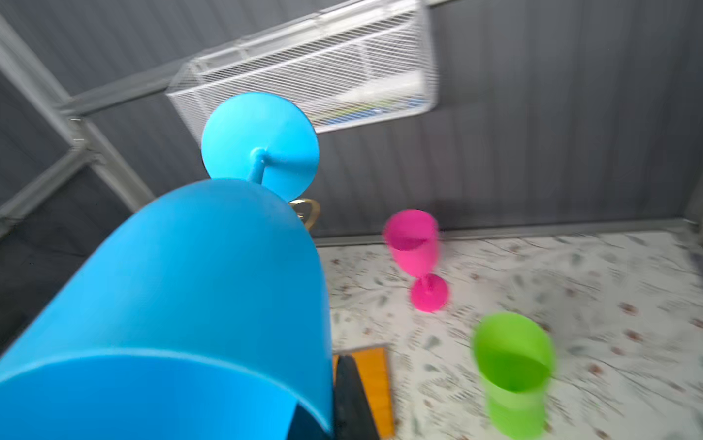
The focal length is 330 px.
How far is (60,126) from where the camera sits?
0.713 m

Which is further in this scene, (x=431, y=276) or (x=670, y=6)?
(x=431, y=276)

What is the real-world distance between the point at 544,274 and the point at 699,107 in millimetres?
307

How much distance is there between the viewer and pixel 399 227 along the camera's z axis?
0.578 m

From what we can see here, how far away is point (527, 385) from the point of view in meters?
0.452

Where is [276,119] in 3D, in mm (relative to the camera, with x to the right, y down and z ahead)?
(-43, -54, 182)

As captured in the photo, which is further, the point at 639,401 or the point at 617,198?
the point at 617,198

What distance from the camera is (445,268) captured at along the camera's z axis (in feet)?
2.212

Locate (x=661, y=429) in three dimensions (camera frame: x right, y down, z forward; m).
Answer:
(0.368, 0.230, 0.441)

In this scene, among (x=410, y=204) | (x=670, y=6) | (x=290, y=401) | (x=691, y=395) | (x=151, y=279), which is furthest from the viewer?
(x=410, y=204)

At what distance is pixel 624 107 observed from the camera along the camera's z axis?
0.497m

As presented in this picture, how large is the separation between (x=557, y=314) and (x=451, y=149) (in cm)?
30.0

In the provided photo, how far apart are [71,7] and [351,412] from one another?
80.2 cm

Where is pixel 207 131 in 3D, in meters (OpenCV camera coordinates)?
(-0.087, -0.050, 0.190)

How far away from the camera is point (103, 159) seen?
31.07 inches

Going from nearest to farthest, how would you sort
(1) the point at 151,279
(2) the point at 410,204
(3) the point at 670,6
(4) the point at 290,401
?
1. (1) the point at 151,279
2. (4) the point at 290,401
3. (3) the point at 670,6
4. (2) the point at 410,204

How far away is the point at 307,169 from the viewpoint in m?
0.196

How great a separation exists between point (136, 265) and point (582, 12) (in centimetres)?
55.3

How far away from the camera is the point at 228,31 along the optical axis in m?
0.523

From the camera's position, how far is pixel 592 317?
53.9 cm

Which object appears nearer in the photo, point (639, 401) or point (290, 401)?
point (290, 401)

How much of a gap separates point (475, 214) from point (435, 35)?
1.191ft

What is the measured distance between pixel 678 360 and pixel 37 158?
117.2 cm
